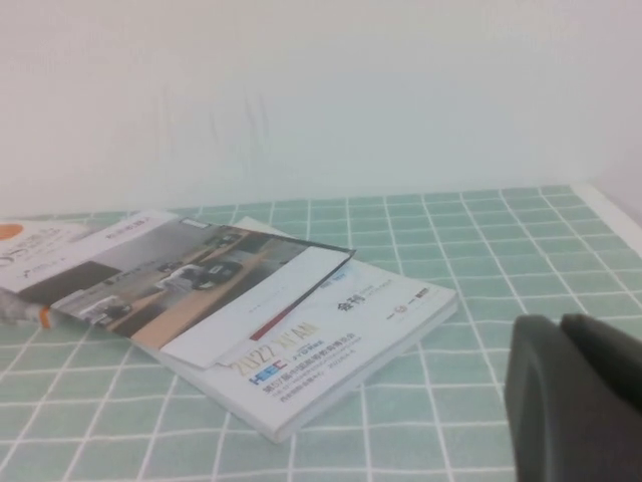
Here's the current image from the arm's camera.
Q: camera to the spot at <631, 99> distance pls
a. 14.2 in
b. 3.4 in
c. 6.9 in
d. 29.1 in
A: d. 29.1 in
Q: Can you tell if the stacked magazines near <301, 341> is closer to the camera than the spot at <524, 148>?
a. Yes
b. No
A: a. Yes
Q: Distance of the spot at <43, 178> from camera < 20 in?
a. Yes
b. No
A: b. No
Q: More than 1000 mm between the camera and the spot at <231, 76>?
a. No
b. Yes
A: a. No
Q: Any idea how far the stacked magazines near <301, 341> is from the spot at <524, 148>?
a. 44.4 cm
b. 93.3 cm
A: a. 44.4 cm
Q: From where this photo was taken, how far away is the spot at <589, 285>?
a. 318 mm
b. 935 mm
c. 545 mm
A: c. 545 mm
